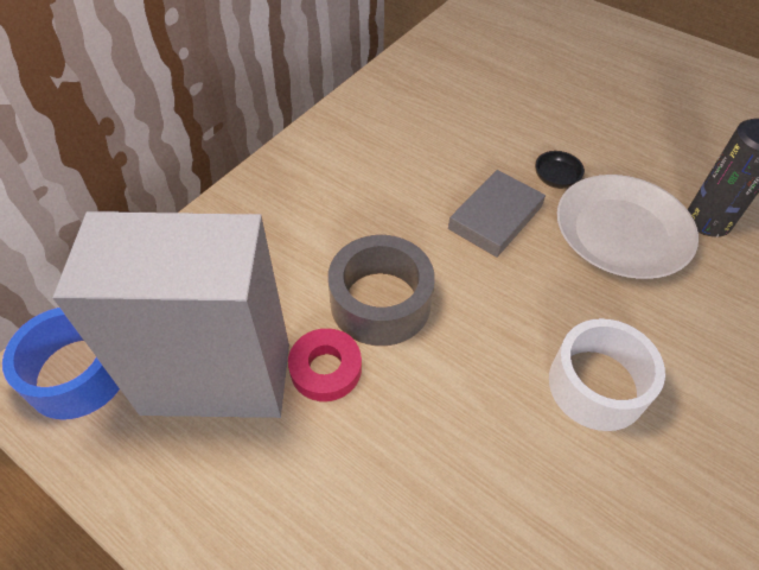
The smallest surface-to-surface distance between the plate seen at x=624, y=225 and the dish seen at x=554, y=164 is 0.8 cm.
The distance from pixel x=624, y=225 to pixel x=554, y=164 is 12.0 cm.
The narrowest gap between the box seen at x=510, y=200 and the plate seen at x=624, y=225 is 1.7 cm.
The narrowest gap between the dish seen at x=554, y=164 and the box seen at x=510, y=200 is 3.0 cm.
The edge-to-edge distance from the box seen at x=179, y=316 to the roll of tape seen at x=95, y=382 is 2.3 cm.
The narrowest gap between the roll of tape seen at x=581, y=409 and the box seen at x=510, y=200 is 13.0 cm.
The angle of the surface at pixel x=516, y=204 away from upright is 90°.
